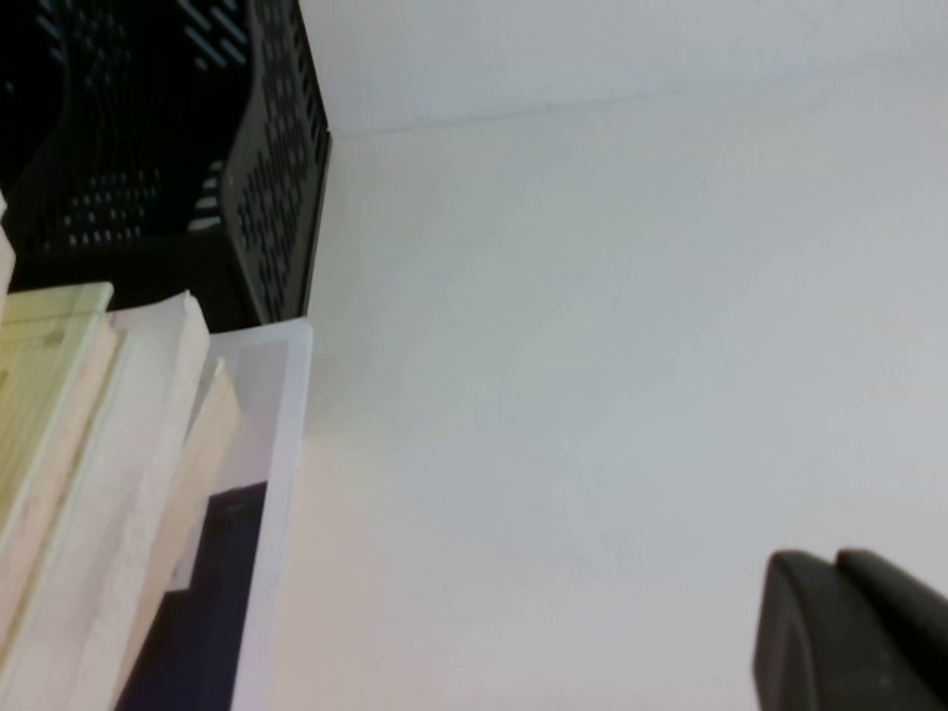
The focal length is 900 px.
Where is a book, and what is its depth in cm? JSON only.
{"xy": [64, 659], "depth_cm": 20.7}
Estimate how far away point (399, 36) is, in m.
0.538
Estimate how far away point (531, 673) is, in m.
0.281
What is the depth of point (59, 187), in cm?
37.9
